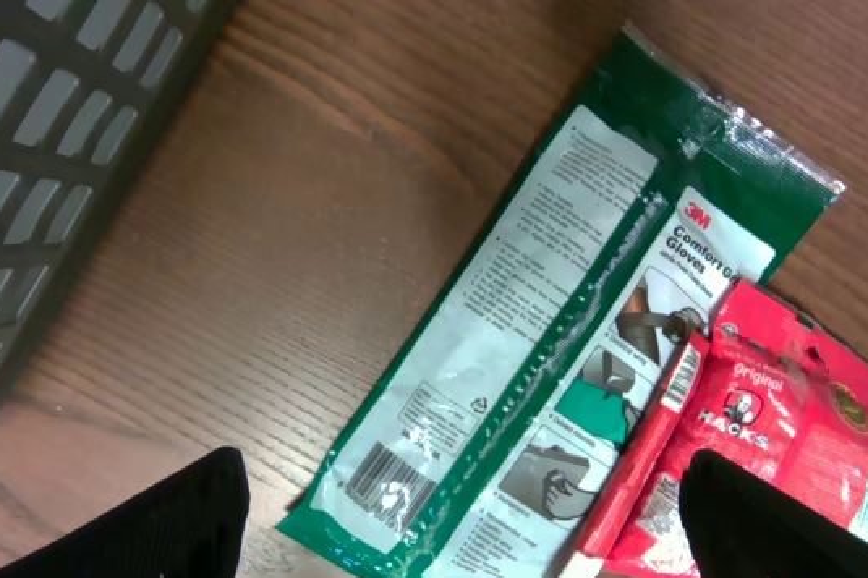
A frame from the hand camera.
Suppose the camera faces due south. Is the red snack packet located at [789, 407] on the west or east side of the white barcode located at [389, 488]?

West

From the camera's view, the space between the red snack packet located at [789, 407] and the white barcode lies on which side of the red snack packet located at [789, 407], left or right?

Left

